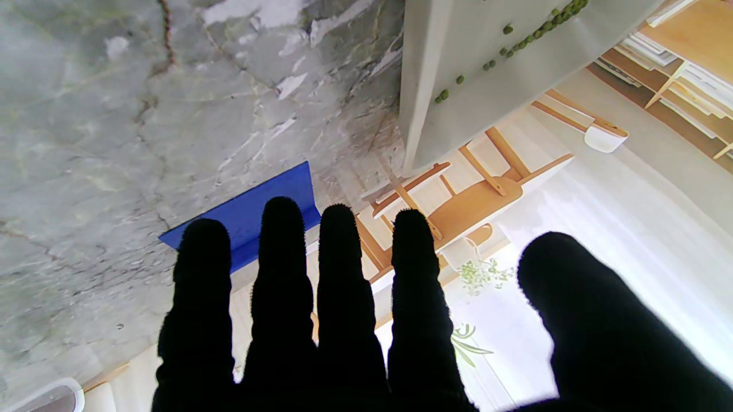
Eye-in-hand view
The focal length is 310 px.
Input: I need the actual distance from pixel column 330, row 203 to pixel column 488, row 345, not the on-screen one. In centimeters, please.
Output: The actual distance between pixel column 330, row 203 and pixel column 488, row 345 is close to 28.8 cm.
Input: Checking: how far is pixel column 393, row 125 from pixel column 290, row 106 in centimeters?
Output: A string stretched from pixel column 393, row 125 to pixel column 290, row 106 would measure 12.4 cm.
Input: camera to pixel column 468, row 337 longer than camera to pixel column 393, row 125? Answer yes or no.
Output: yes
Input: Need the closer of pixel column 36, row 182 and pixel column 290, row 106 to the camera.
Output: Between pixel column 36, row 182 and pixel column 290, row 106, the one that comes first in depth is pixel column 36, row 182.
